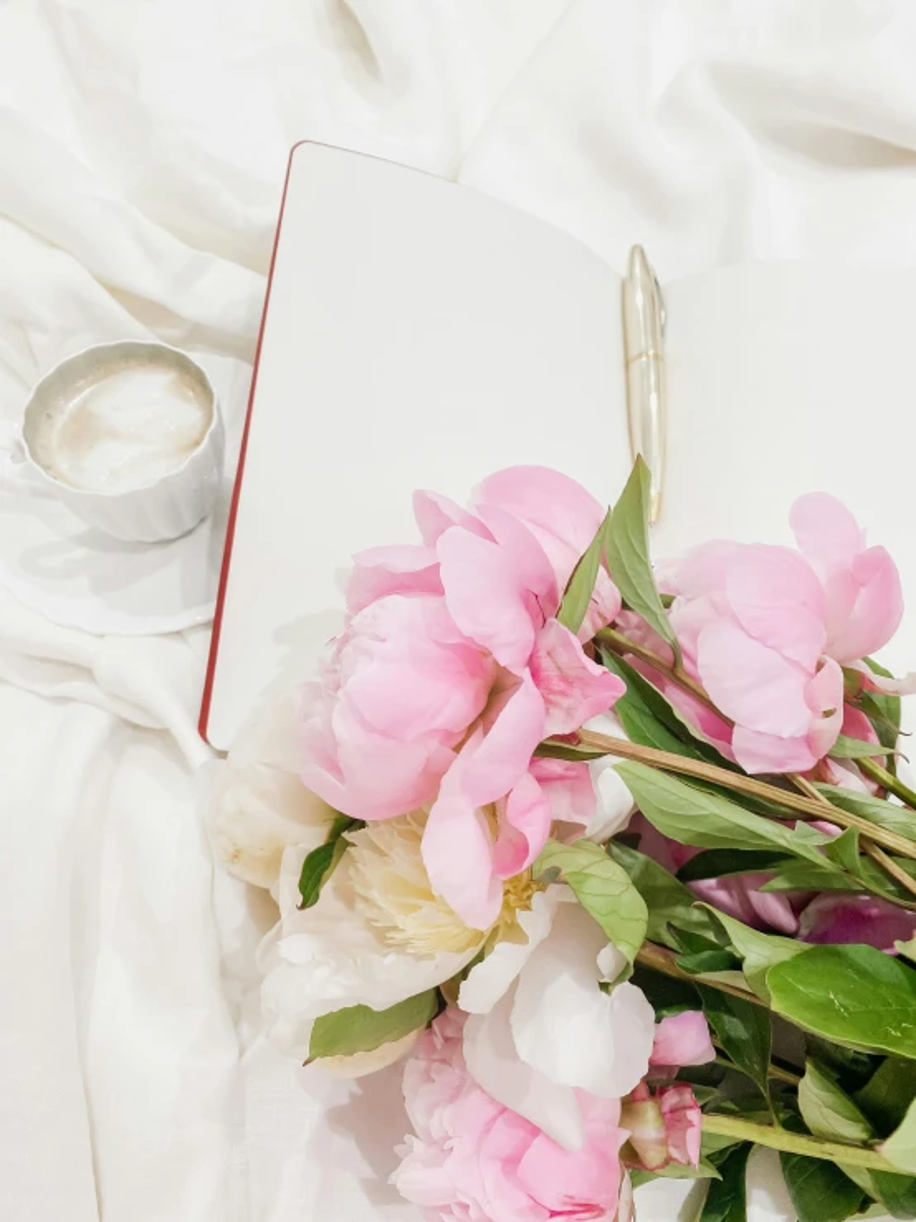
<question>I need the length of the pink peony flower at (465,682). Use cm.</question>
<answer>around 13.9 cm</answer>
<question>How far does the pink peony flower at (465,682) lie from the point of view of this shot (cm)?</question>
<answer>Looks like 46.7 cm.</answer>
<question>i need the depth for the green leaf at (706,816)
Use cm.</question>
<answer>The green leaf at (706,816) sits about 48.9 cm away.</answer>
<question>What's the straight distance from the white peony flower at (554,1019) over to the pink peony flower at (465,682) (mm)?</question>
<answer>Looks like 117 mm.</answer>
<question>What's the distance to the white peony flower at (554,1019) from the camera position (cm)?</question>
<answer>It's roughly 47.5 cm from the lens.</answer>
